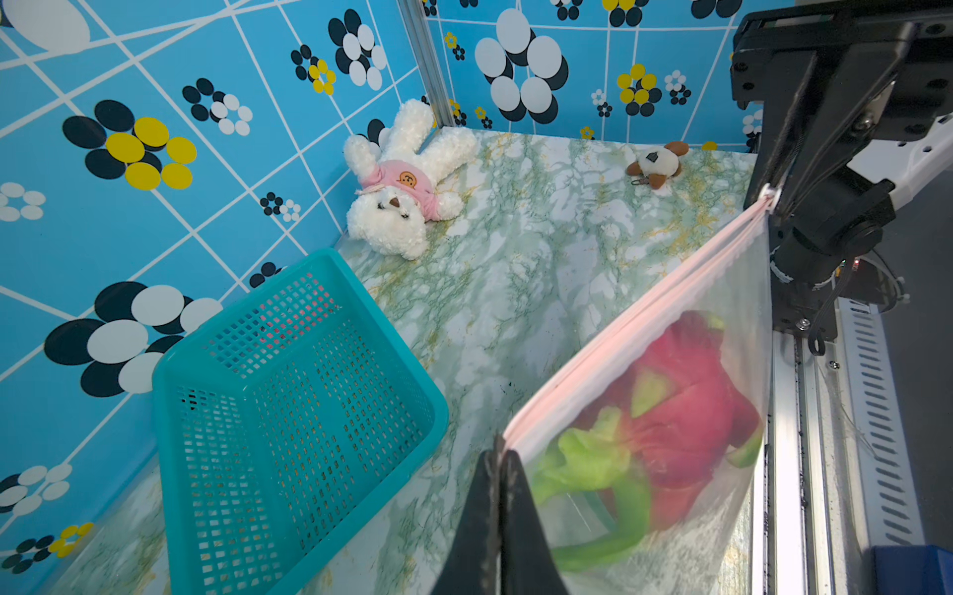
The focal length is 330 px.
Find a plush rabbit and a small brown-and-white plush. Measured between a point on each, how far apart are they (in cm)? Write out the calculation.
Plush rabbit: at (398, 201), depth: about 56.3 cm
Small brown-and-white plush: at (656, 164), depth: about 60.3 cm
Offset in the image plane: about 46.0 cm
Depth offset = 60.3 - 56.3 = 4.0 cm
Distance = sqrt(offset in the image plane^2 + depth offset^2) = sqrt(46.0^2 + 4.0^2) = 46.2 cm
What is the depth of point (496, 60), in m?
0.747
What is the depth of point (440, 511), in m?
0.377
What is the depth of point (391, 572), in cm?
35.1
